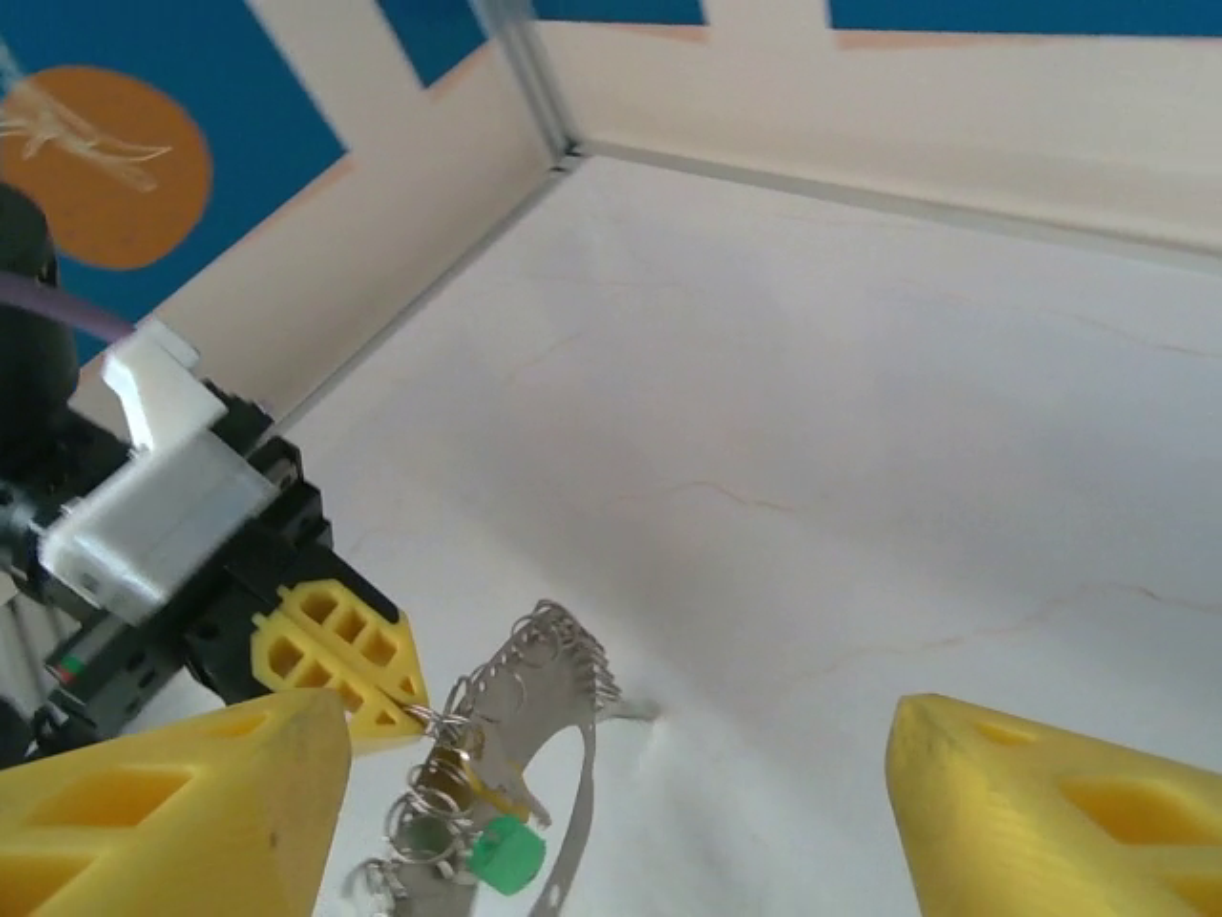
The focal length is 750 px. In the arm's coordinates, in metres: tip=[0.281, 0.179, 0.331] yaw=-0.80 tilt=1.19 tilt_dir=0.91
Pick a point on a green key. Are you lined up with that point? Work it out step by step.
Green key: at (506, 854)
Spot straight below the gripper: below the image
Offset right in the image ≈ -0.089 m
Offset up in the image ≈ 0.022 m
Image right, in the arm's axes = (cos(yaw), sin(yaw)) = (cos(-0.80), sin(-0.80)) = (0.697, -0.717)
Image up, in the arm's axes = (-sin(yaw), cos(yaw)) = (0.717, 0.697)
Move = offset right × image right + offset up × image up = -0.089 × (0.697, -0.717) + 0.022 × (0.717, 0.697) = (-0.046, 0.079) m
Goal = tip + move = (0.281, 0.179) + (-0.046, 0.079) = (0.235, 0.258) m
Length of the move = √((-0.046)² + 0.079²) = 0.091 m
Lined up (within 0.02 m)? 0.091 ≥ 0.02, so no
